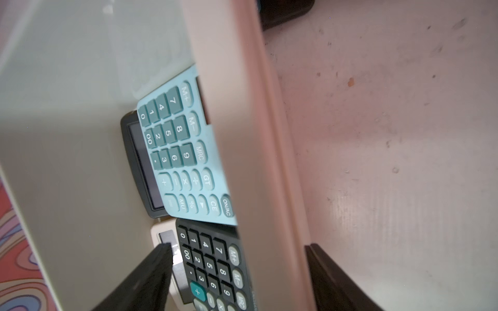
<question>How should I move — left/right, up/down — so the gripper aims at the black calculator at pixel <216, 272>, in mm? Format: JSON Positive means right and down.</question>
<answer>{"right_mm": -23, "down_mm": 79}</answer>
<question>How should I move — left/right, up/down — so the gripper aims at the light blue calculator at pixel <177, 130>, in mm? Format: JSON Use signs: + is right and down.</question>
<answer>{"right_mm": -58, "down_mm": -37}</answer>
<question>How far in front of the end effector tip, along its axis, is the light blue calculator at pixel <177, 130>, in mm? Format: JSON</question>
<answer>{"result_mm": 85}</answer>
